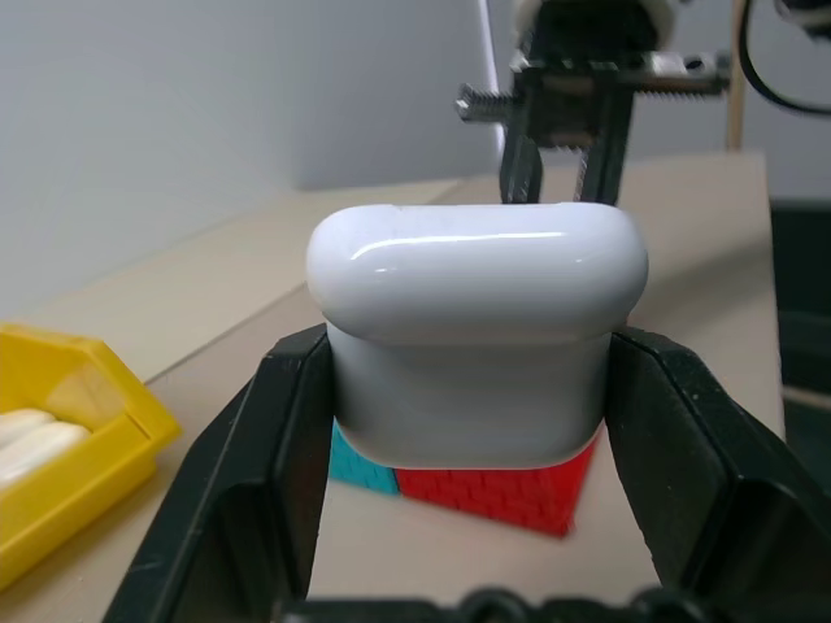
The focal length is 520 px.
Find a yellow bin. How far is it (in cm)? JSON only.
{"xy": [70, 377], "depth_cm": 27.3}
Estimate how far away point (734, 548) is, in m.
0.062
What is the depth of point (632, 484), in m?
0.080
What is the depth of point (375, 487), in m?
0.220
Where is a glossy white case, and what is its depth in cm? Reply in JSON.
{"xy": [471, 314], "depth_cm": 7.3}
